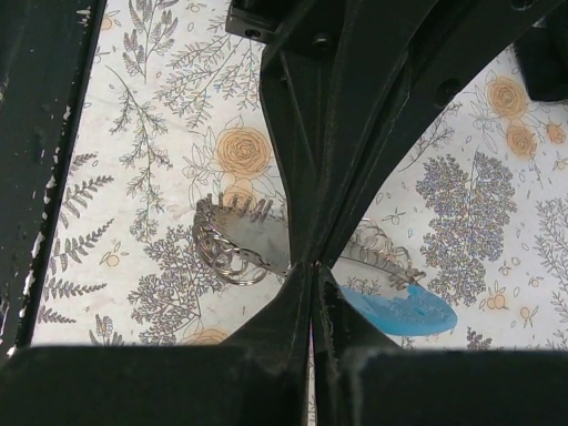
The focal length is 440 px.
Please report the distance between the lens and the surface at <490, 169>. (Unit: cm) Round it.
35 centimetres

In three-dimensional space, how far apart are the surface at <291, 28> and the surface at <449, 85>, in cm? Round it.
5 centimetres

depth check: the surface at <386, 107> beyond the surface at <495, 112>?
No

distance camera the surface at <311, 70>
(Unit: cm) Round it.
16 centimetres

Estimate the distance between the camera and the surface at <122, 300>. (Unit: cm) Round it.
28 centimetres

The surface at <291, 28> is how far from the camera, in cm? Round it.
14 centimetres

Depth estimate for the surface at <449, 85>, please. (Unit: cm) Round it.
13 centimetres

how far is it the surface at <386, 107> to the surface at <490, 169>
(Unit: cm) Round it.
26 centimetres

